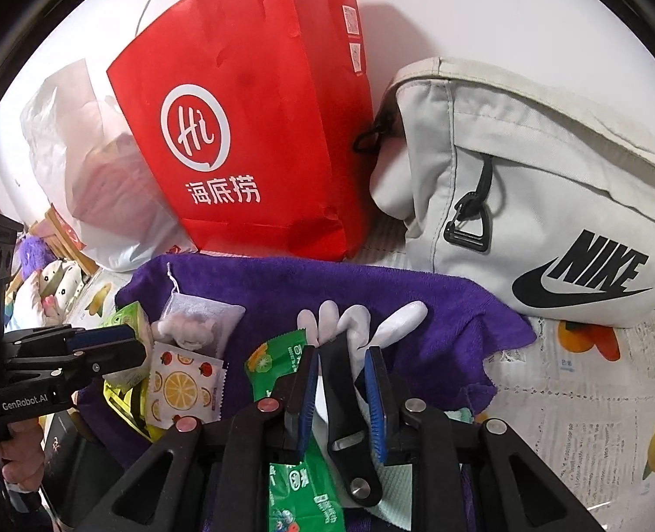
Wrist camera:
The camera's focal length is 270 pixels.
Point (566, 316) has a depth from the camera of 6.0 in.
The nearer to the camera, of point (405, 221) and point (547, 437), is point (547, 437).
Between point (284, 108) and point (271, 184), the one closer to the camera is point (284, 108).
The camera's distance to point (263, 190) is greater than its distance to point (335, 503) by 5.1 in.
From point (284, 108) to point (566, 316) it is 10.5 in.
